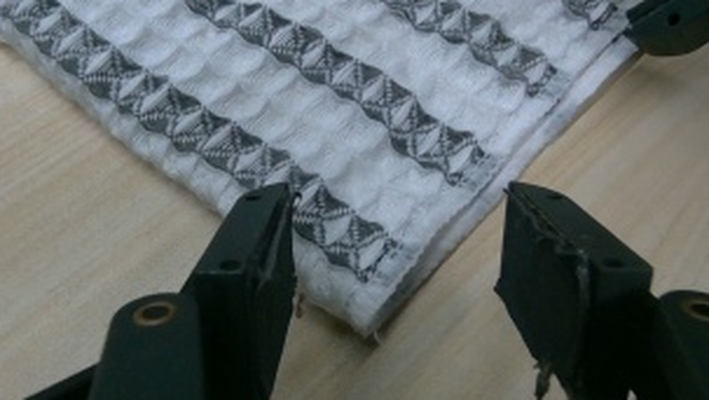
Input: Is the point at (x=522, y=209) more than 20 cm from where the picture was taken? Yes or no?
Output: no
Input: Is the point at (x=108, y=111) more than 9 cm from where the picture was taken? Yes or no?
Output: yes
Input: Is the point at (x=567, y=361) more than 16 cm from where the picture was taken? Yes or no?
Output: no
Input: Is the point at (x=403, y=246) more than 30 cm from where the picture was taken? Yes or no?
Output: no
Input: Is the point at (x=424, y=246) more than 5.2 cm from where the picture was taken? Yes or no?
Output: yes
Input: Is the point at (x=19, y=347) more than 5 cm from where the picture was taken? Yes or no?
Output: yes
